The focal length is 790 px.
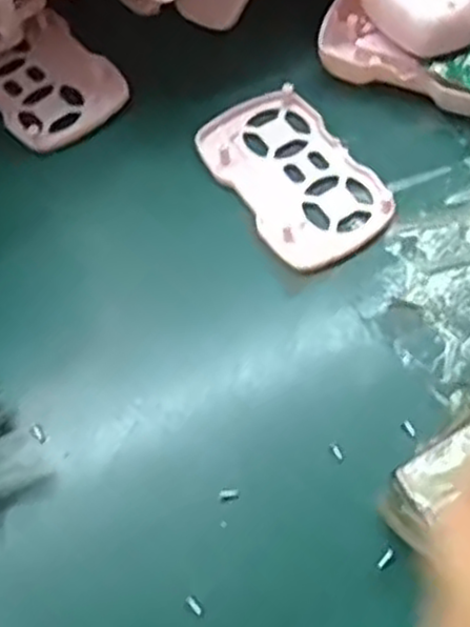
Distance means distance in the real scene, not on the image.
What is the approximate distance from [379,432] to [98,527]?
0.335 feet

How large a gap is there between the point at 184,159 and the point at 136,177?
0.073 ft

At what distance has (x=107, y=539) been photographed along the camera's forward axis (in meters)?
0.27

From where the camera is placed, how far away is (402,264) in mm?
315

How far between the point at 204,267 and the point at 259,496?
0.10 metres

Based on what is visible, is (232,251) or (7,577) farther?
(232,251)

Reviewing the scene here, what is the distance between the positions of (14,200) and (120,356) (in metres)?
0.09

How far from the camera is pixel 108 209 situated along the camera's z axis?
338 millimetres

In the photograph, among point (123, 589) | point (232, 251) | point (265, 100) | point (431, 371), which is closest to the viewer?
point (123, 589)

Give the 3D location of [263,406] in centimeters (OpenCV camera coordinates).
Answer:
(1.1, 3.4, 28.8)

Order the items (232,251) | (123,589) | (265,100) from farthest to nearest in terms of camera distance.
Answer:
(265,100), (232,251), (123,589)

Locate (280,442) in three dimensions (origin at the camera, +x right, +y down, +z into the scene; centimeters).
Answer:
(1.6, 4.6, 28.1)

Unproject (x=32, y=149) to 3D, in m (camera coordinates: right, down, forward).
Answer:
(-0.089, -0.072, 0.352)

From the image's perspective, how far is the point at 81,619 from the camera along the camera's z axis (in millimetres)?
260

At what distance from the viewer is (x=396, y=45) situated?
13.59 inches

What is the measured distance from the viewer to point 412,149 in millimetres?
342

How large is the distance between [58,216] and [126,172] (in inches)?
1.37

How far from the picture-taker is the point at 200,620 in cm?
25.6

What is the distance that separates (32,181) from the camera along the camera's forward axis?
13.66 inches

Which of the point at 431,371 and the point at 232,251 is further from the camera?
the point at 232,251

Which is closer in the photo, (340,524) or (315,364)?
(340,524)

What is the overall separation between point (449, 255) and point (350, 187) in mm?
51

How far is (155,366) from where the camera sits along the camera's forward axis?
30.4 centimetres
